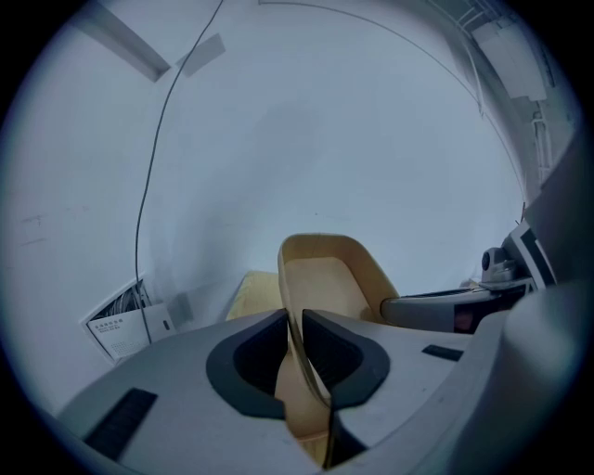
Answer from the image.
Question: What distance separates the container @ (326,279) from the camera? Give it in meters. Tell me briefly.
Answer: In this image, the depth of the container @ (326,279) is roughly 0.166 meters.

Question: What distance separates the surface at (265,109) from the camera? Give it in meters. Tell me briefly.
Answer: In this image, the depth of the surface at (265,109) is roughly 0.356 meters.

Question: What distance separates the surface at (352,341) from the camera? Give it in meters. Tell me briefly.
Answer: In this image, the depth of the surface at (352,341) is roughly 0.056 meters.

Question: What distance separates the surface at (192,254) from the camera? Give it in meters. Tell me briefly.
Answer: In this image, the depth of the surface at (192,254) is roughly 0.466 meters.

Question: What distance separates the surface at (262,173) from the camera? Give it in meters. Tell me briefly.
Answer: In this image, the depth of the surface at (262,173) is roughly 0.415 meters.

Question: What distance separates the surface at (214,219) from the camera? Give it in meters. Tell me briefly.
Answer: In this image, the depth of the surface at (214,219) is roughly 0.440 meters.

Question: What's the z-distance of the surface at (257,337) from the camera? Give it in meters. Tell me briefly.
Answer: Relative to the camera, the surface at (257,337) sits at a depth of 0.068 meters.

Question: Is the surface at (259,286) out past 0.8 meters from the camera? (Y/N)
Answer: N

